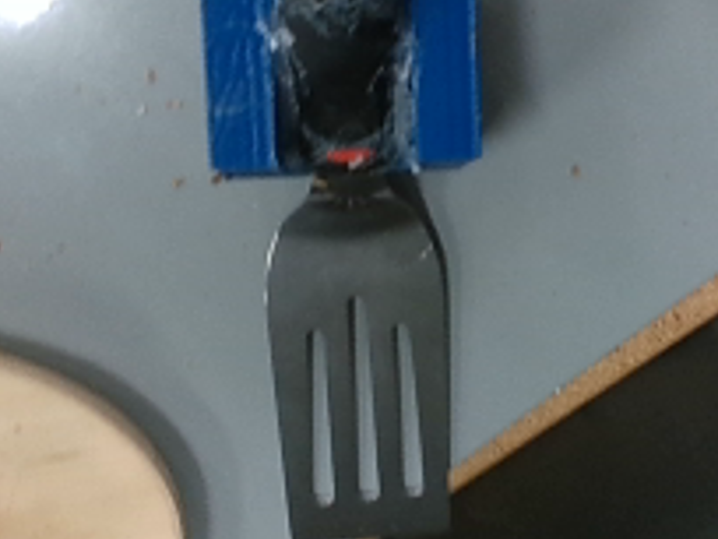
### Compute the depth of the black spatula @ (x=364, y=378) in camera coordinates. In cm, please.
26.8 cm

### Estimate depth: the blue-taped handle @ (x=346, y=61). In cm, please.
19.6 cm

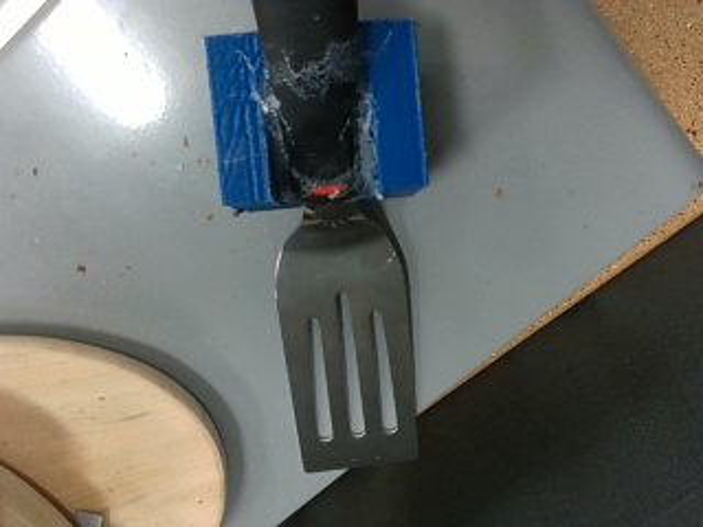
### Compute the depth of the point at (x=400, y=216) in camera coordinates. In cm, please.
21.5 cm

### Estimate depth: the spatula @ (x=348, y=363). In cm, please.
23.0 cm

